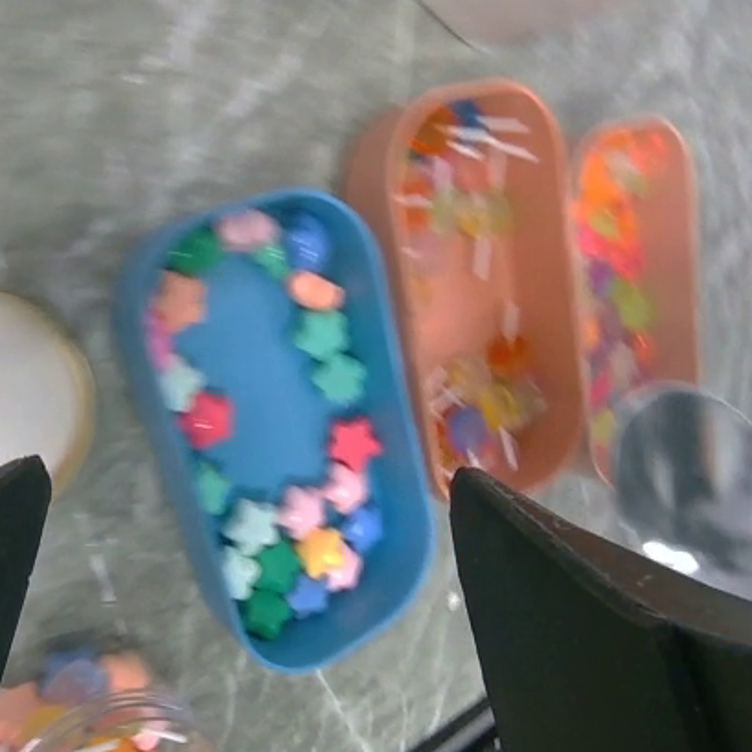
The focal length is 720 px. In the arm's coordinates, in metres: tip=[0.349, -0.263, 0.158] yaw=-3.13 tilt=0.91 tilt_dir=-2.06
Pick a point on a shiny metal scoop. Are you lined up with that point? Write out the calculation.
Shiny metal scoop: pixel (703, 486)
Spot straight below the gripper: (62, 402)
Error right in the picture ≈ 0.133 m
Error up in the picture ≈ -0.014 m
Picture right, in the arm's axes = (cos(yaw), sin(yaw)) = (cos(-3.13), sin(-3.13)) = (-1.000, -0.012)
Picture up, in the arm's axes = (-sin(yaw), cos(yaw)) = (0.012, -1.000)
Move = error right × picture right + error up × picture up = 0.133 × (-1.000, -0.012) + (-0.014) × (0.012, -1.000) = (-0.133, 0.012) m
Target = tip + move = (0.349, -0.263) + (-0.133, 0.012) = (0.216, -0.251) m
Distance to move = √((-0.133)² + 0.012²) = 0.134 m
Lined up (within 0.02 m)? 0.134 ≥ 0.02, so no
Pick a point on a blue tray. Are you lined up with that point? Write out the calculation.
Blue tray: pixel (245, 352)
Spot straight below the gripper: (62, 402)
Error right in the picture ≈ 0.075 m
Error up in the picture ≈ 0.017 m
Picture right, in the arm's axes = (cos(yaw), sin(yaw)) = (cos(-3.13), sin(-3.13)) = (-1.000, -0.012)
Picture up, in the arm's axes = (-sin(yaw), cos(yaw)) = (0.012, -1.000)
Move = error right × picture right + error up × picture up = 0.075 × (-1.000, -0.012) + 0.017 × (0.012, -1.000) = (-0.075, -0.018) m
Target = tip + move = (0.349, -0.263) + (-0.075, -0.018) = (0.274, -0.281) m
Distance to move = √((-0.075)² + (-0.018)²) = 0.077 m
Lined up (within 0.02 m)? 0.077 ≥ 0.02, so no
